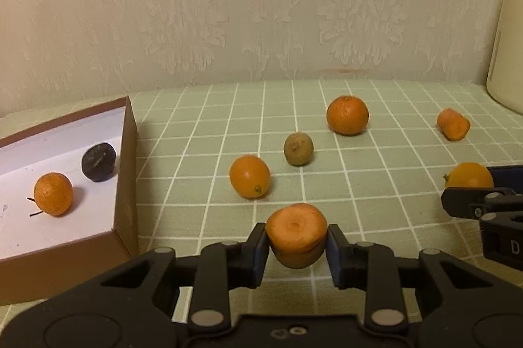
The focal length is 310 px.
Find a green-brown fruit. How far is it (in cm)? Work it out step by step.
Location: (298, 148)
Endpoints: (298, 132), (298, 166)
Size in the image = 166 − 132 = 34 px
Real size ≈ 3.0 cm
Depth = focal length × real size ÷ size in the image = 310 × 3.0 ÷ 34 = 27.4 cm
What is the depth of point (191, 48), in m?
0.416
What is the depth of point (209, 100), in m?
0.378
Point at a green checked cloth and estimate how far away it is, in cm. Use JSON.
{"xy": [388, 208], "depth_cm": 22.7}
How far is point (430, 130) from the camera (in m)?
0.323
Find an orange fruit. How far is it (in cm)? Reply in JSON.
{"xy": [53, 194], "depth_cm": 19.1}
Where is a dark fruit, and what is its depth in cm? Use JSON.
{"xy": [98, 161], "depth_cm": 23.5}
